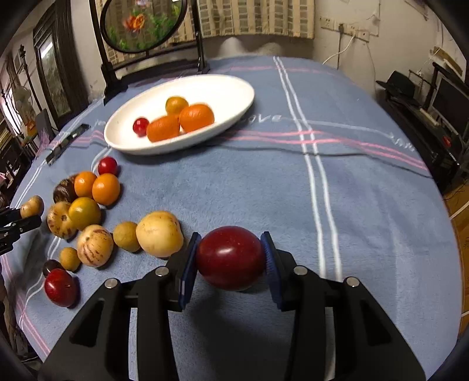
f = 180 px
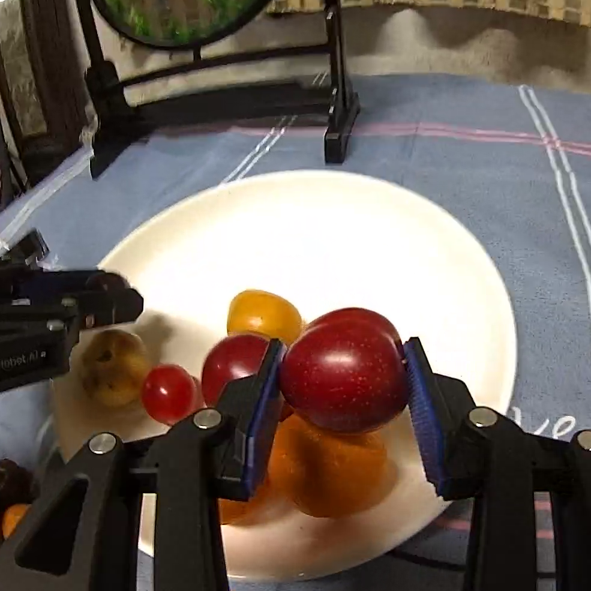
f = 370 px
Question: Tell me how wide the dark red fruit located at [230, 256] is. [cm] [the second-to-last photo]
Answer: The breadth of the dark red fruit located at [230, 256] is about 3.8cm.

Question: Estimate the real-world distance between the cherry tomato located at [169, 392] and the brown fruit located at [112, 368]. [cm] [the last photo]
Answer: The 3D distance between the cherry tomato located at [169, 392] and the brown fruit located at [112, 368] comes to 3.7cm.

